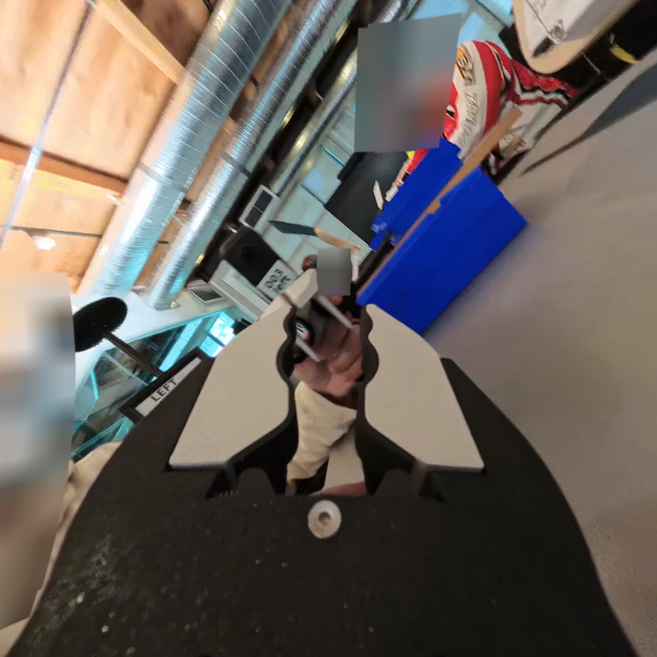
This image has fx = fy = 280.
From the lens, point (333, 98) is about 4.05 meters away.
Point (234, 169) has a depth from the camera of 3.16 meters.
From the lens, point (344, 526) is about 0.05 meters away.
